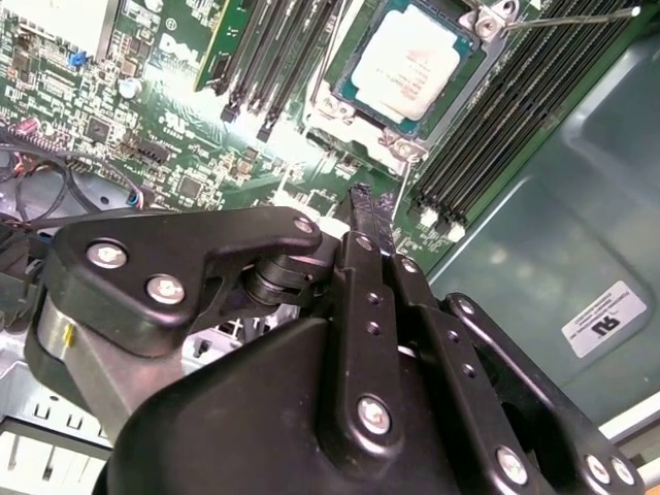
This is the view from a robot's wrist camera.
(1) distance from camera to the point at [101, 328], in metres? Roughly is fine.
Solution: Somewhere near 0.07 m.
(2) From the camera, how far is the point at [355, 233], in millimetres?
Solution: 126 mm or so.
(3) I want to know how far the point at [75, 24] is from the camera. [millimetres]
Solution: The point at [75, 24] sits about 195 mm away.
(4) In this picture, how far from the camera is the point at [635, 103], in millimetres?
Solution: Maybe 187 mm.
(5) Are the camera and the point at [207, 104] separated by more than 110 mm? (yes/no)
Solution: yes
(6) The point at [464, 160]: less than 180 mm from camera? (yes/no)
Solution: no
